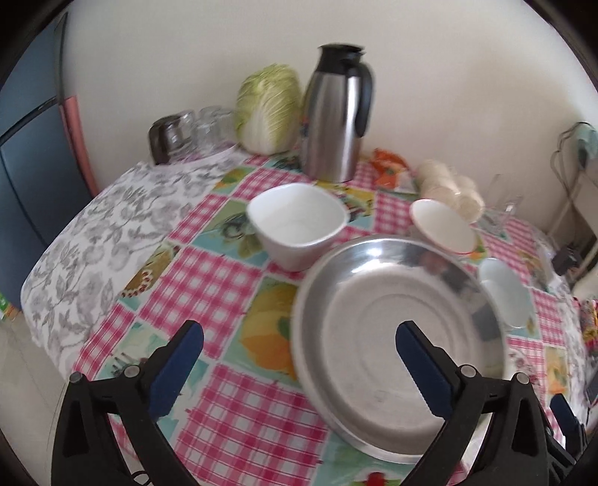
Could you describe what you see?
I see a table with a pink checkered, fruit-patterned cloth, holding a large shiny metal dish, white bowls, a steel jug with a black lid and handle, a cabbage and some glassware, with my open gripper in front.
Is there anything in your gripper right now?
No, it's empty.
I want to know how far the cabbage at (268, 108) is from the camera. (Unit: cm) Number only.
38.5
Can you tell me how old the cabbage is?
I can't tell its age.
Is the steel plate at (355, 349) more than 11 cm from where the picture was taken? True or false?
True.
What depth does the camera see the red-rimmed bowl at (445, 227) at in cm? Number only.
30.9
